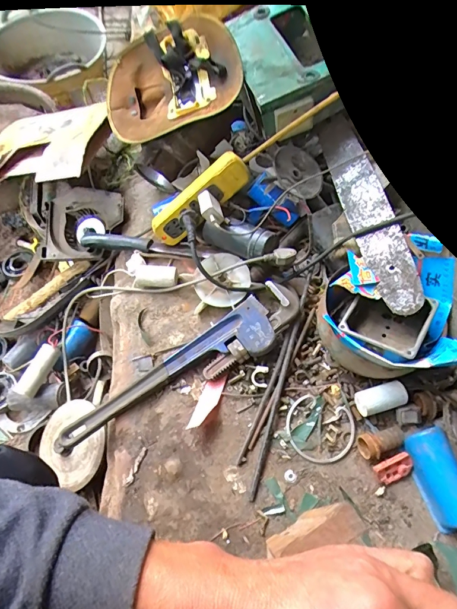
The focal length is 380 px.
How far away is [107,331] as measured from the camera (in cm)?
79.6

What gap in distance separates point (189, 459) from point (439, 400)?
1.188 feet

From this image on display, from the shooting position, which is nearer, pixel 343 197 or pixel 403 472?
pixel 403 472

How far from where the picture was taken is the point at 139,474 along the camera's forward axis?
1.798 ft

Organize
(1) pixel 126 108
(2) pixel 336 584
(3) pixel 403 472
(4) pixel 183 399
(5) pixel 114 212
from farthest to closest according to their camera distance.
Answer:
(5) pixel 114 212
(1) pixel 126 108
(4) pixel 183 399
(3) pixel 403 472
(2) pixel 336 584

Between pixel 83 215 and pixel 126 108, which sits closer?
pixel 126 108

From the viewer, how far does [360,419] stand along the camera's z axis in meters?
0.546

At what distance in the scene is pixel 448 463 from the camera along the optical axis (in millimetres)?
478

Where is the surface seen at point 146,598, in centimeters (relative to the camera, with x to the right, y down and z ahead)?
(-4.2, 15.2, 19.8)

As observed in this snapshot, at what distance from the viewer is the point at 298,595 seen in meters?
0.195

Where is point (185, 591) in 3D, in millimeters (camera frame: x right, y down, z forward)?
(-22, 150, 199)

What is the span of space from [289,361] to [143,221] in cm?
40.7

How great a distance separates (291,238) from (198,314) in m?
0.217

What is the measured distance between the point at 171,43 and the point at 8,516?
0.686m

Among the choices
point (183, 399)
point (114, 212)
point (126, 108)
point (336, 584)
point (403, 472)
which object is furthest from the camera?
point (114, 212)

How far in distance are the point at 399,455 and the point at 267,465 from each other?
17.8 cm

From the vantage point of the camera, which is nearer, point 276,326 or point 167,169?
point 276,326

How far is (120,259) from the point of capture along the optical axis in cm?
76.5

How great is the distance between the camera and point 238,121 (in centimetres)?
75.0

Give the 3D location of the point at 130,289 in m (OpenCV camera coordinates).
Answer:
(-0.178, -0.026, 0.695)

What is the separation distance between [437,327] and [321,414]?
0.210m

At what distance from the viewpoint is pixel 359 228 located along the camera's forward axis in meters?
0.603

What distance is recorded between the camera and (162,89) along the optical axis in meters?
0.659
